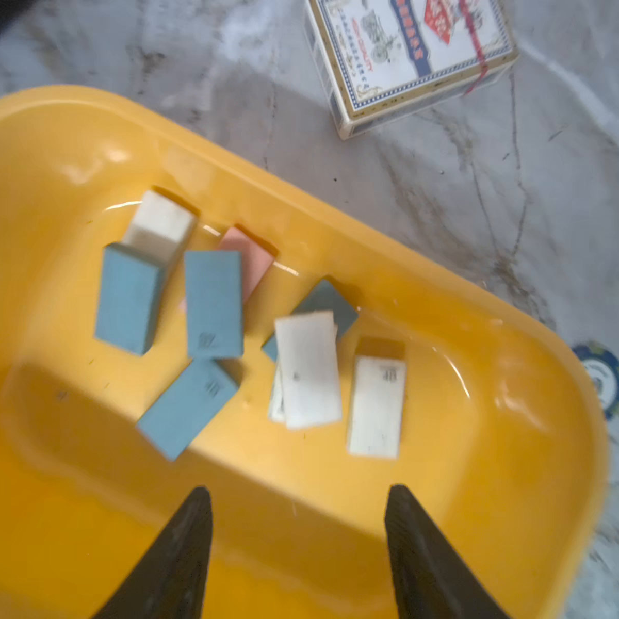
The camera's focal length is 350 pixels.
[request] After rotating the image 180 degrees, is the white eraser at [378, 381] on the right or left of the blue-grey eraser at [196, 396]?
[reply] left
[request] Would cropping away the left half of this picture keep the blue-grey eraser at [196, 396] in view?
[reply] no
